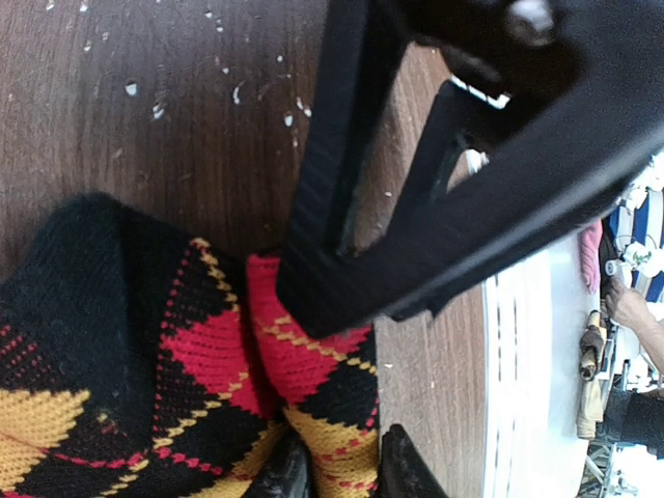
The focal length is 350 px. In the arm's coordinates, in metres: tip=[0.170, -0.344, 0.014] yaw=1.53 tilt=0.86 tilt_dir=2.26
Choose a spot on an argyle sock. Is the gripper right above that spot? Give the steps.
Argyle sock: pixel (326, 381)
Where the gripper would land: (318, 428)
Gap right in the picture ≈ -0.017 m (measured in the arm's xy plane; from this camera angle, the point appears right of the landing spot)
Gap up in the picture ≈ 0.023 m
Picture right, in the arm's axes = (cos(yaw), sin(yaw)) = (cos(1.53), sin(1.53)) = (0.041, 0.999)
Picture up, in the arm's axes = (-sin(yaw), cos(yaw)) = (-0.999, 0.041)
Move = gap right · picture right + gap up · picture up = -0.017 · (0.041, 0.999) + 0.023 · (-0.999, 0.041) = (-0.024, -0.016) m
Goal = tip + move = (0.170, -0.344) + (-0.024, -0.016) = (0.146, -0.360) m
Length of the move = √((-0.024)² + (-0.016)²) = 0.029 m
Lined up (within 0.02 m)? 0.029 ≥ 0.02, so no
